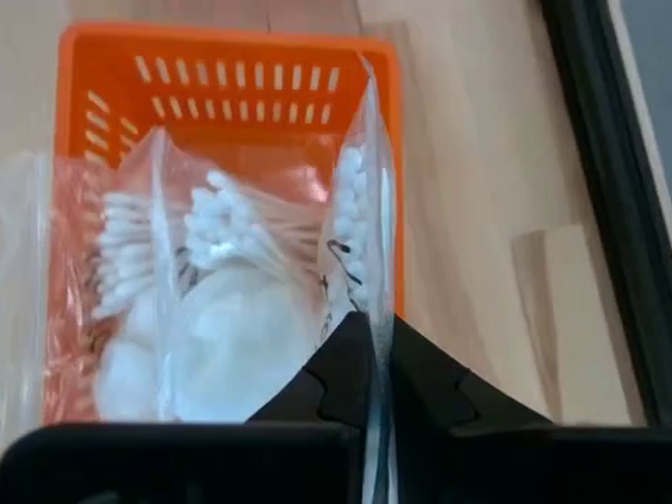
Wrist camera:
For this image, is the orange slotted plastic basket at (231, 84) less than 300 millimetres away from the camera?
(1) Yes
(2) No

(1)

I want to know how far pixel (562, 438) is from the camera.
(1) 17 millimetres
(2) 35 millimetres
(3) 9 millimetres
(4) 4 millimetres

(2)

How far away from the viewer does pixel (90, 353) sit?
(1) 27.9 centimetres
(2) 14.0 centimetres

(2)

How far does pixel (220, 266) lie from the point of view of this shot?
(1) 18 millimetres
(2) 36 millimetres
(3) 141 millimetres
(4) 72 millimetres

(3)

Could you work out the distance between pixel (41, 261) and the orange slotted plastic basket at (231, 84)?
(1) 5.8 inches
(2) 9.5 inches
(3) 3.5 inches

(3)

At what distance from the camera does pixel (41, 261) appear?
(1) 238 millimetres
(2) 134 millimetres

(2)

